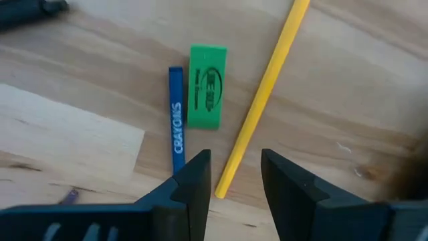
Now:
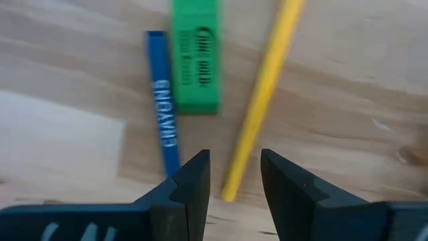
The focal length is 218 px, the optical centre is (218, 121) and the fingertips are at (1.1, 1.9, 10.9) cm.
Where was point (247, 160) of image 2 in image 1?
[238, 166]
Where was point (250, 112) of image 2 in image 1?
[243, 130]
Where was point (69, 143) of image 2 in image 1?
[97, 143]
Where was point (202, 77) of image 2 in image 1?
[208, 103]
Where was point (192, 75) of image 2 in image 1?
[201, 101]
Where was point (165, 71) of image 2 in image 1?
[181, 97]
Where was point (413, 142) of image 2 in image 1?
[368, 162]
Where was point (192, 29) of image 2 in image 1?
[204, 68]
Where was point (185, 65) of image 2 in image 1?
[196, 94]
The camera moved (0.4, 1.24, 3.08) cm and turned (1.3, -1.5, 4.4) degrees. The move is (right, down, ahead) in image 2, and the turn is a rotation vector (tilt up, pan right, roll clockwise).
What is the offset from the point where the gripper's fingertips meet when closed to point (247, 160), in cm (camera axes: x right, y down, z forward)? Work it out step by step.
In image 1: (238, 166)
Lens distortion: small
With the camera's turn undone = (238, 166) rotated by (-1.3, 1.5, -4.4) degrees = (247, 169)
Disparity in y = 169 - 160 = 9 px, too small to triangulate
Depth ≈ 11.9 cm
Right of the camera = (x - centre x) * depth / focal length = (247 - 218) * 11.9 / 218 = 1.6 cm
Down from the camera = (y - centre y) * depth / focal length = (160 - 121) * 11.9 / 218 = 2.1 cm
Offset = (right, down, depth) - fingertips = (1.6, 2.1, 11.9) - (1.1, 1.9, 10.9) = (0.5, 0.2, 1.0) cm
Between the fingers? maybe
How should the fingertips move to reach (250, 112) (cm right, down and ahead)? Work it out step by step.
In image 1: (243, 130)
Lens distortion: small
With the camera's turn undone = (243, 130) rotated by (-1.3, 1.5, -4.4) degrees = (250, 133)
Disparity in y = 133 - 112 = 21 px
Pixels from centre = 133 - 121 = 12 px
Depth = (focal length * move down - pixels from centre * move ahead) / disparity = (218 * 1.24 - 12 * 3.08) / 21 = (270.32 - 36.96) / 21 = 233.36 / 21 = 11.1 cm
Right of the camera = (x - centre x) * depth / focal length = (250 - 218) * 11.1 / 218 = 1.6 cm
Down from the camera = (y - centre y) * depth / focal length = (112 - 121) * 11.1 / 218 = -0.5 cm
Offset = (right, down, depth) - fingertips = (1.6, -0.5, 11.1) - (1.1, 1.9, 10.9) = (0.5, -2.4, 0.2) cm
Between the fingers? no
